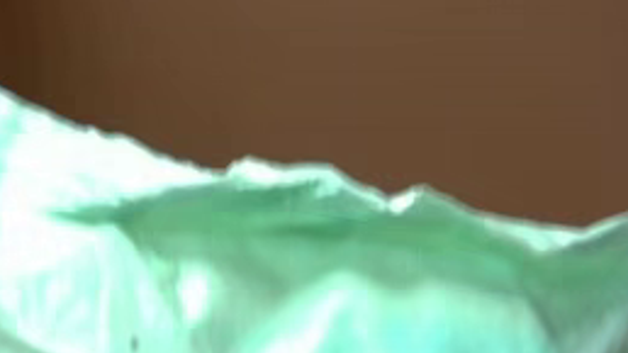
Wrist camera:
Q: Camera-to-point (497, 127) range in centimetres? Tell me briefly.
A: Point (497, 127) has a depth from the camera of 54.1 centimetres.
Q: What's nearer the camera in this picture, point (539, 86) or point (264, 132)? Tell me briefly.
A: In the comparison between point (539, 86) and point (264, 132), the closer to the camera is point (539, 86).
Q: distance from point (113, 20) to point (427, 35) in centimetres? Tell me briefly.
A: The vector from point (113, 20) to point (427, 35) has a length of 24.4 centimetres.
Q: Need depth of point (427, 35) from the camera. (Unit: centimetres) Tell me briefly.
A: Seen from the camera, point (427, 35) lies at a depth of 52.9 centimetres.
